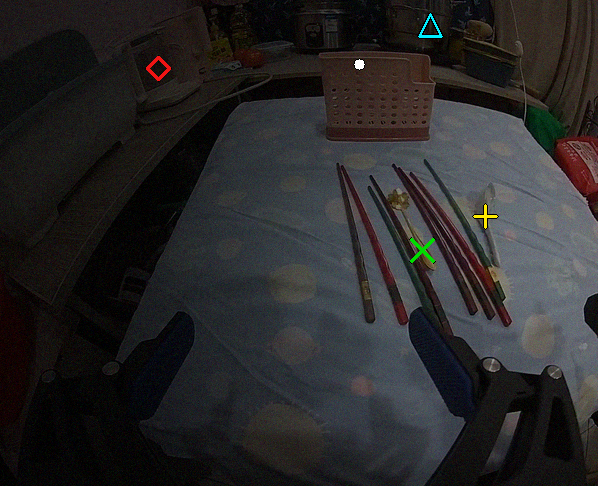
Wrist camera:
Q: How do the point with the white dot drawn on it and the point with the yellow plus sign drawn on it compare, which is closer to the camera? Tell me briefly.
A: I'd say the point with the yellow plus sign drawn on it.
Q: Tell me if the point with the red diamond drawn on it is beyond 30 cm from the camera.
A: yes
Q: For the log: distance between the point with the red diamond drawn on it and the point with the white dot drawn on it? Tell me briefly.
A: The distance is about 50.3 cm.
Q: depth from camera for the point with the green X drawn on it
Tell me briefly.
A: 25.2 cm or so.
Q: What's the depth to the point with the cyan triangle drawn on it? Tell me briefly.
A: Looks like 60.6 cm.
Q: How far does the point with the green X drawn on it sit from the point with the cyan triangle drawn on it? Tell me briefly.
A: ~92.3 cm
